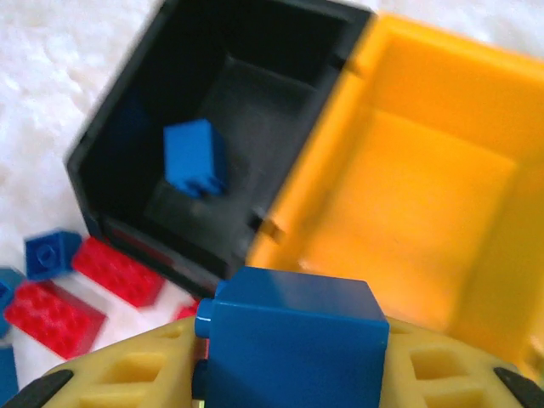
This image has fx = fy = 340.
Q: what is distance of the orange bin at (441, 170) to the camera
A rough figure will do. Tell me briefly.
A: 22 cm.
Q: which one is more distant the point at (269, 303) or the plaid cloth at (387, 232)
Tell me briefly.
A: I can't spot any plaid cloth.
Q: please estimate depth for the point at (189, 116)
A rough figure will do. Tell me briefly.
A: Depth: 25 cm.
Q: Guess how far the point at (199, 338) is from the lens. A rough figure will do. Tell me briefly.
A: 8 cm from the camera.
